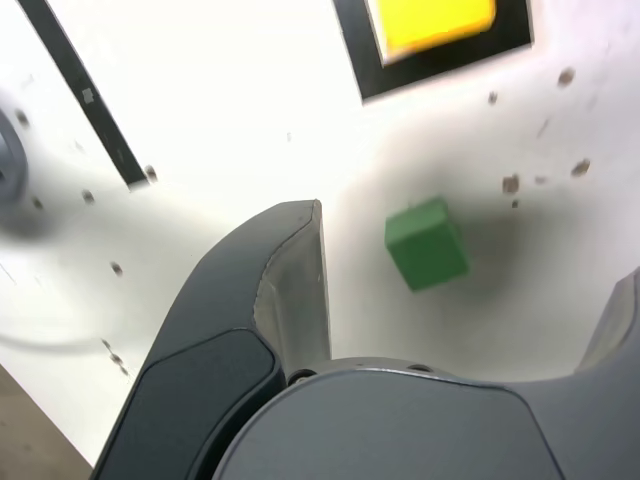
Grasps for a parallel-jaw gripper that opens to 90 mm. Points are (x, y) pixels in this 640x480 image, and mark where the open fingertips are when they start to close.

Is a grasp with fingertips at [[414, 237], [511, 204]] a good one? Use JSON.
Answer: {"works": false, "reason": "finger_hits_object"}

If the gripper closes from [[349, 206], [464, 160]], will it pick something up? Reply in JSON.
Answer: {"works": false, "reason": "misses"}

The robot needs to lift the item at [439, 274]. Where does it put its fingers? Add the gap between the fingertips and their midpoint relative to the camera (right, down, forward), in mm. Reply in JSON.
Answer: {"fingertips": [[383, 254], [471, 217]], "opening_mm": 64, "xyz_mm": [74, -3, 264]}

